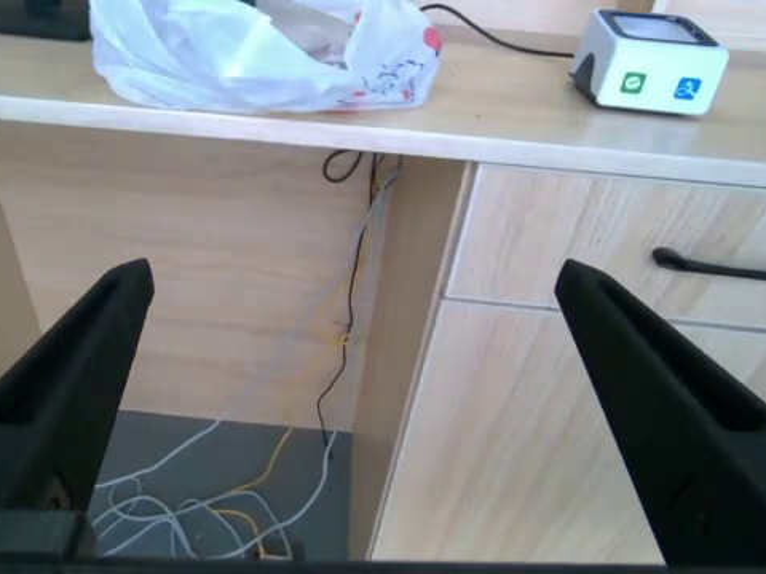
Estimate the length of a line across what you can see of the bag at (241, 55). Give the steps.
Physical span ~ 28.6 cm
Endpoints: (93, 55), (438, 55)
Span in pixels = 438 - 93 = 345 px
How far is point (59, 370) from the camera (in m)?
0.093
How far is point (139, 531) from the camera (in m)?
1.082
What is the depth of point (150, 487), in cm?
114.6
